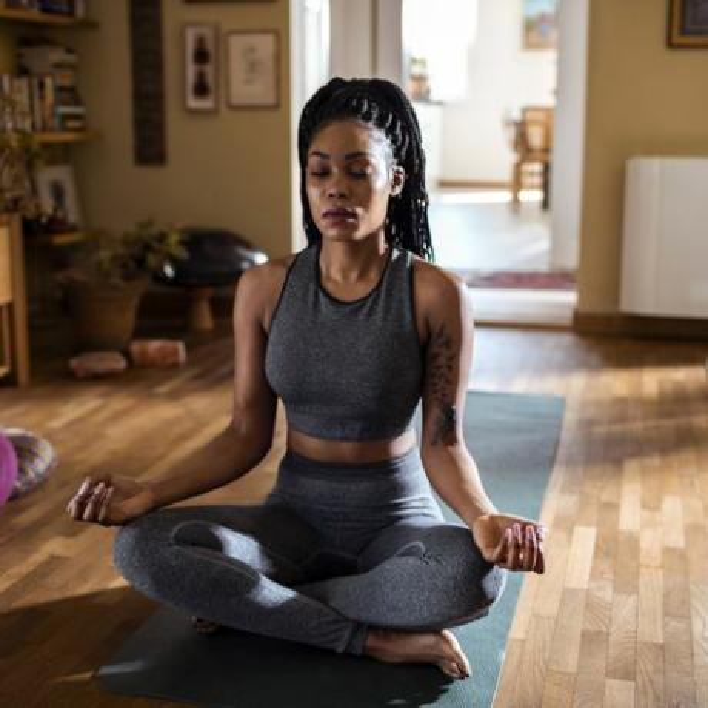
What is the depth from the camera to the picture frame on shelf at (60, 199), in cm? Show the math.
Opposite edges: (58, 164), (69, 226)
Physical size parallel to the image plane: about 27.8 cm
Size in the image = sqrt((69 - 58)^2 + (226 - 164)^2) = 63 px
Focal length: about 1150 px
Depth = focal length * physical size / size in the image = 1150 * 27.8 / 63 = 507.5 cm
